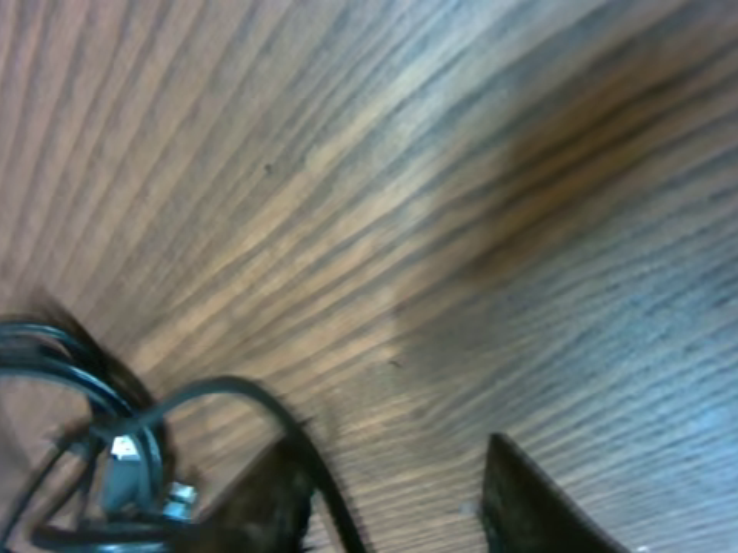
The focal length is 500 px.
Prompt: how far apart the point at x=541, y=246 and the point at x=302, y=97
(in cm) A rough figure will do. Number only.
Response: 7

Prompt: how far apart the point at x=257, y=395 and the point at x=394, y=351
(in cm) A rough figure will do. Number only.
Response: 6

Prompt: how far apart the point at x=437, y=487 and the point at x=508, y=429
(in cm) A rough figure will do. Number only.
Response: 4

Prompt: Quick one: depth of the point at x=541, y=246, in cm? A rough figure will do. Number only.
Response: 11

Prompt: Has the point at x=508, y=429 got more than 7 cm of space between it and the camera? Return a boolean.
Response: True

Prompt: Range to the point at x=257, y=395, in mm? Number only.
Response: 171

